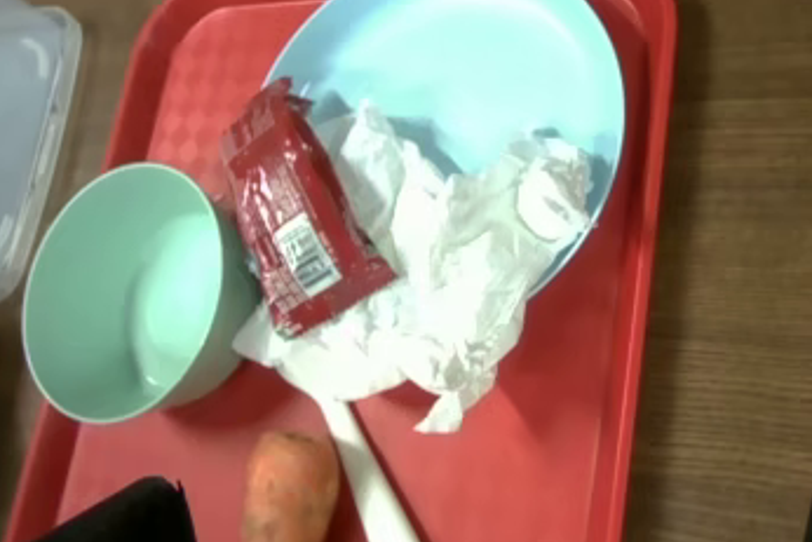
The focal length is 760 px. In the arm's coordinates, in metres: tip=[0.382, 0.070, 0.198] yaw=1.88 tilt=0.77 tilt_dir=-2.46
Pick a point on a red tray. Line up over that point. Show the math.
Red tray: pixel (512, 486)
Where the gripper would land: (678, 478)
Gap right in the picture ≈ -0.065 m
Gap up in the picture ≈ -0.004 m
Picture right, in the arm's axes = (cos(yaw), sin(yaw)) = (cos(1.88), sin(1.88)) = (-0.304, 0.953)
Picture up, in the arm's axes = (-sin(yaw), cos(yaw)) = (-0.953, -0.304)
Move = gap right * picture right + gap up * picture up = -0.065 * (-0.304, 0.953) + (-0.004) * (-0.953, -0.304) = (0.024, -0.061) m
Target = tip + move = (0.382, 0.070) + (0.024, -0.061) = (0.406, 0.009) m
Length of the move = sqrt(0.024^2 + (-0.061)^2) = 0.066 m
Lined up before the move (within 0.02 m)? 0.066 >= 0.02, so no
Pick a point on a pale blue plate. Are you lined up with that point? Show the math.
Pale blue plate: pixel (461, 38)
Where the gripper would land: (678, 478)
Gap right in the picture ≈ -0.089 m
Gap up in the picture ≈ 0.197 m
Picture right, in the arm's axes = (cos(yaw), sin(yaw)) = (cos(1.88), sin(1.88)) = (-0.304, 0.953)
Picture up, in the arm's axes = (-sin(yaw), cos(yaw)) = (-0.953, -0.304)
Move = gap right * picture right + gap up * picture up = -0.089 * (-0.304, 0.953) + 0.197 * (-0.953, -0.304) = (-0.161, -0.145) m
Target = tip + move = (0.382, 0.070) + (-0.161, -0.145) = (0.221, -0.075) m
Length of the move = sqrt((-0.161)^2 + (-0.145)^2) = 0.217 m
Lined up (within 0.02 m)? 0.217 >= 0.02, so no
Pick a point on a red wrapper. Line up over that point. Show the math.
Red wrapper: pixel (325, 271)
Where the gripper would land: (678, 478)
Gap right in the picture ≈ -0.135 m
Gap up in the picture ≈ 0.081 m
Picture right, in the arm's axes = (cos(yaw), sin(yaw)) = (cos(1.88), sin(1.88)) = (-0.304, 0.953)
Picture up, in the arm's axes = (-sin(yaw), cos(yaw)) = (-0.953, -0.304)
Move = gap right * picture right + gap up * picture up = -0.135 * (-0.304, 0.953) + 0.081 * (-0.953, -0.304) = (-0.036, -0.153) m
Target = tip + move = (0.382, 0.070) + (-0.036, -0.153) = (0.346, -0.083) m
Length of the move = sqrt((-0.036)^2 + (-0.153)^2) = 0.157 m
Lined up before the move (within 0.02 m)? 0.157 >= 0.02, so no
